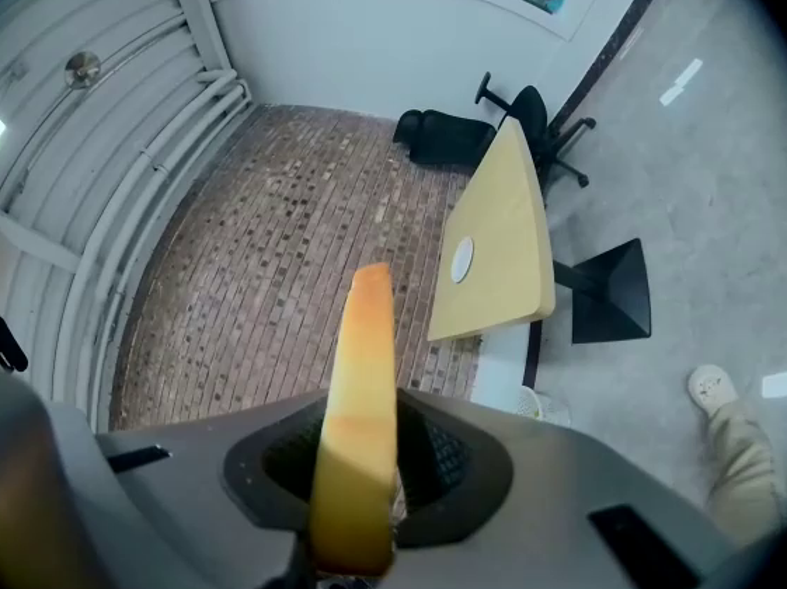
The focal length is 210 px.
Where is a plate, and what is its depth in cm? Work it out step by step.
Location: (463, 261)
Endpoints: (456, 284), (468, 236)
Size in the image = √((468 − 456)² + (284 − 236)²) = 49 px
Physical size ≈ 16.6 cm
Distance from the camera = focal length × physical size ÷ size in the image = 210 × 16.6 ÷ 49 = 71.1 cm
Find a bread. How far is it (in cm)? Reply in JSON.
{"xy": [355, 398], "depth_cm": 8.2}
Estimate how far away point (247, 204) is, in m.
1.239
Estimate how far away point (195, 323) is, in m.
1.023
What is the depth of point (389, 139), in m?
1.435
